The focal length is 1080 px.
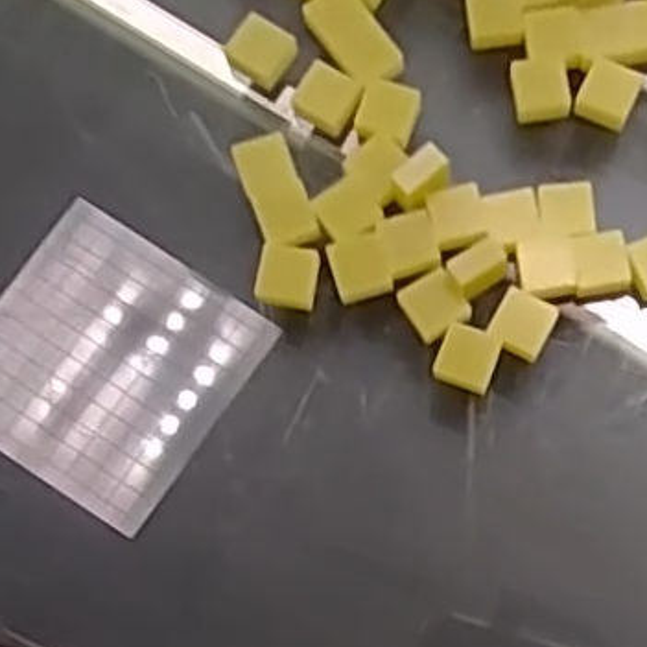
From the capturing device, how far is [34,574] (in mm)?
2237

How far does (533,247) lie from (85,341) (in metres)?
2.563

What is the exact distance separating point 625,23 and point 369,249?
69 mm

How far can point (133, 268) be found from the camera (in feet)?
8.695

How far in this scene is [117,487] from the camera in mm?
2525

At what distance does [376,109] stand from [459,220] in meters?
0.027

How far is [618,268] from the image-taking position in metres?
0.201

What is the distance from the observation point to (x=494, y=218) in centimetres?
20.6

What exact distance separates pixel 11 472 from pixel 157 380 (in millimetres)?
390

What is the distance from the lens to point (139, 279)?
267.1 centimetres

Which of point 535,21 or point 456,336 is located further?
point 535,21

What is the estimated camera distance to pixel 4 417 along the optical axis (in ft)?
8.655

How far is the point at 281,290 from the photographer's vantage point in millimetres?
208

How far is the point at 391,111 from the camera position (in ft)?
0.709

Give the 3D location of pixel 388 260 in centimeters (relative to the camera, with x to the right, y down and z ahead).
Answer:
(1.2, -1.1, 20.7)

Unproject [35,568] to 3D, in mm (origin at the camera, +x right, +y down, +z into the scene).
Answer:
(-582, 504, 2246)

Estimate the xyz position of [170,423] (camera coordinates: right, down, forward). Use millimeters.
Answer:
(-349, 236, 2558)

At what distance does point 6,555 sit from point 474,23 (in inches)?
85.28

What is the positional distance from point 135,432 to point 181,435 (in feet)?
0.338
